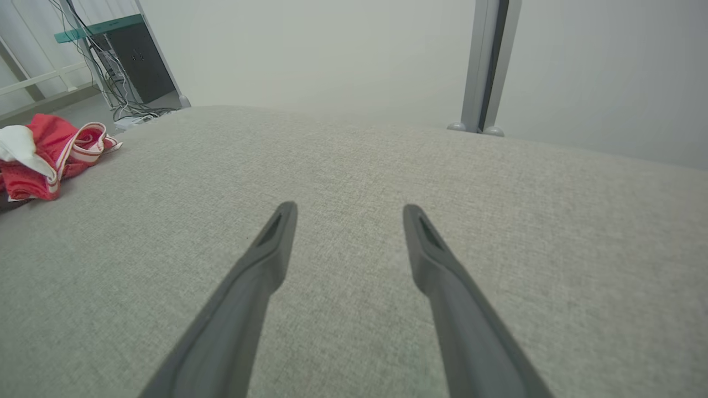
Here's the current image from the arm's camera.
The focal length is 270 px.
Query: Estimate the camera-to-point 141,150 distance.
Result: 335 millimetres
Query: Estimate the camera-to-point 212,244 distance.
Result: 183 millimetres
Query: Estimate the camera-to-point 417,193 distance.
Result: 202 millimetres
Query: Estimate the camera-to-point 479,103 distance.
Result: 520 millimetres
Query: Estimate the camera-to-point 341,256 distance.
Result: 161 millimetres
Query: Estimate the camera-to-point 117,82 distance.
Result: 1661 millimetres
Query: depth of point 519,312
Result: 124 millimetres
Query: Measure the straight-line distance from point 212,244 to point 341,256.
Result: 91 millimetres
